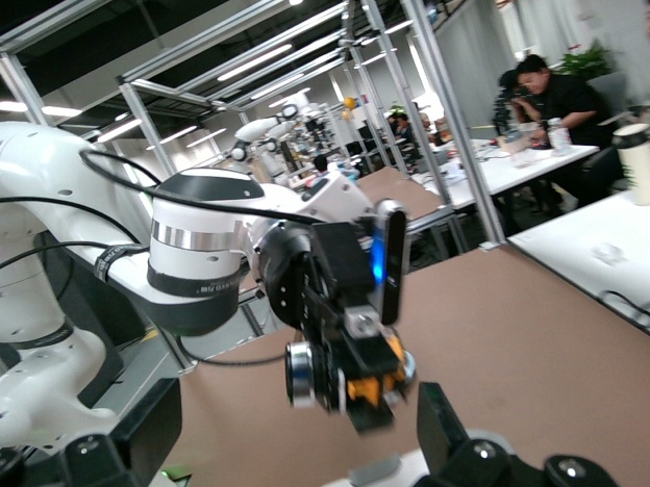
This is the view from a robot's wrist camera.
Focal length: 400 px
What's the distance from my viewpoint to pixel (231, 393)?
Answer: Maybe 110.3 cm.
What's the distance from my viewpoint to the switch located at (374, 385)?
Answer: Maybe 28.1 cm.
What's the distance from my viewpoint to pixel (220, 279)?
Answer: Maybe 40.4 cm.
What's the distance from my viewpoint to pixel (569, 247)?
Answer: Maybe 106.7 cm.
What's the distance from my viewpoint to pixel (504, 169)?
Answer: Maybe 215.9 cm.
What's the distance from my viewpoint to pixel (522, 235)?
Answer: Maybe 126.4 cm.
